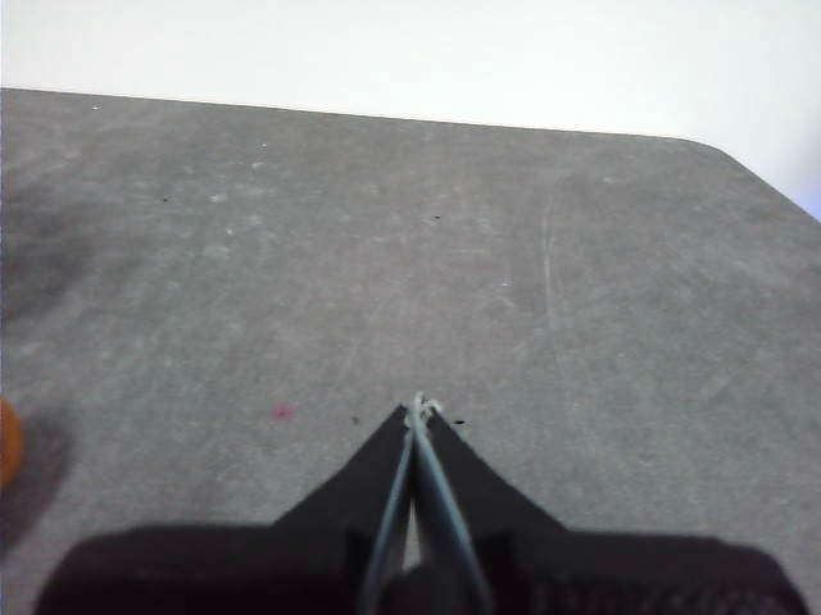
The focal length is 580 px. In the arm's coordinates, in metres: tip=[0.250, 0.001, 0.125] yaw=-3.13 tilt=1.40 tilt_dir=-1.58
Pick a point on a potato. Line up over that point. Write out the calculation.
Potato: pixel (7, 442)
Spot straight below the gripper: below the image
Gap right in the image ≈ -0.155 m
Gap up in the image ≈ 0.069 m
Image right, in the arm's axes = (cos(yaw), sin(yaw)) = (cos(-3.13), sin(-3.13)) = (-1.000, -0.012)
Image up, in the arm's axes = (-sin(yaw), cos(yaw)) = (0.012, -1.000)
Move = gap right × image right + gap up × image up = -0.155 × (-1.000, -0.012) + 0.069 × (0.012, -1.000) = (0.156, -0.067) m
Target = tip + move = (0.250, 0.001) + (0.156, -0.067) = (0.406, -0.066) m
Distance to move = √(0.156² + (-0.067)²) = 0.170 m
Lined up to begin with (within 0.02 m)? 0.170 ≥ 0.02, so no
